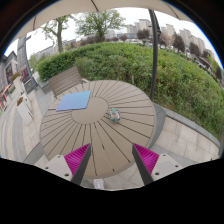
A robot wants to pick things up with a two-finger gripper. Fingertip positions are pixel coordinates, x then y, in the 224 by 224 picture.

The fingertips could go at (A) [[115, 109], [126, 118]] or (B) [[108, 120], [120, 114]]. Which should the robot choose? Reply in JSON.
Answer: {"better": "B", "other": "slips"}

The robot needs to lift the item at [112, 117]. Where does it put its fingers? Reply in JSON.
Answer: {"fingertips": [[107, 115], [120, 113]]}

